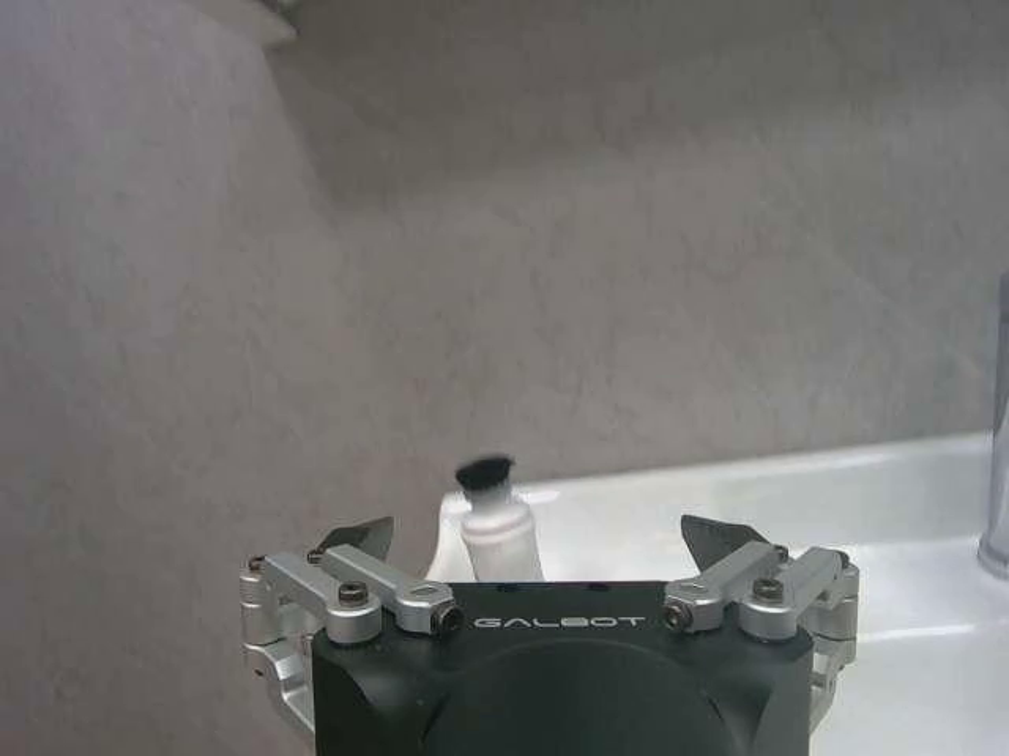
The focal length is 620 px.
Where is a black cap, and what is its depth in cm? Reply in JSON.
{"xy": [484, 471], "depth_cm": 31.7}
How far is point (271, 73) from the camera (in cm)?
45.1
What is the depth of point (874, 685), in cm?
35.5
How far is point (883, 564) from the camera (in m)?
0.414
